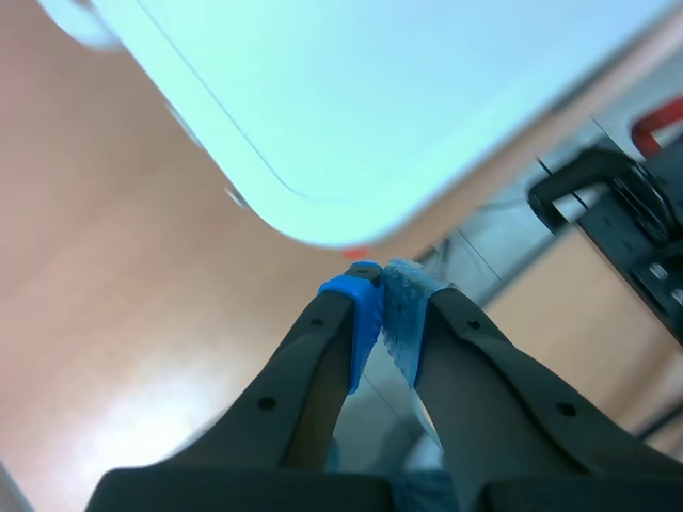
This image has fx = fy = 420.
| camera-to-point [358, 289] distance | 4.2 inches |
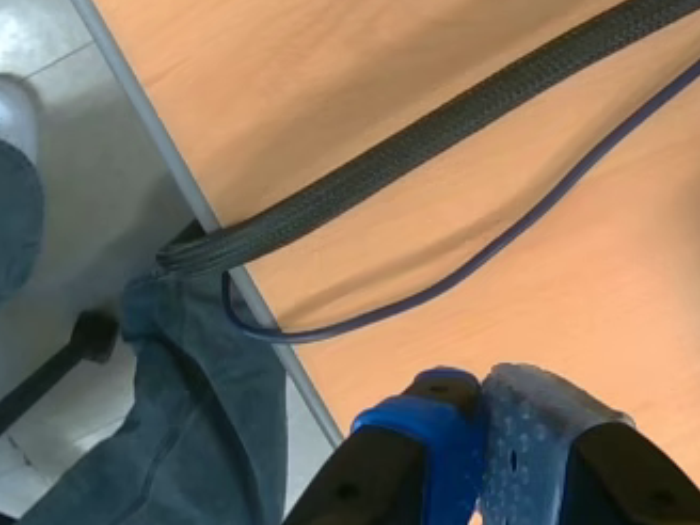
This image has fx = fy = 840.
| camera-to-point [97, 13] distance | 13.2 inches |
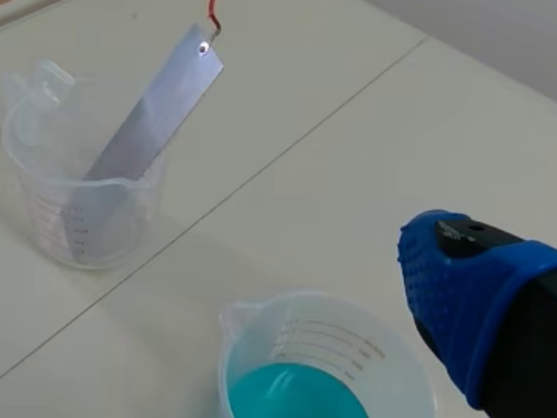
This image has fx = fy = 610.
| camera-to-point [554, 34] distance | 26.8 inches |
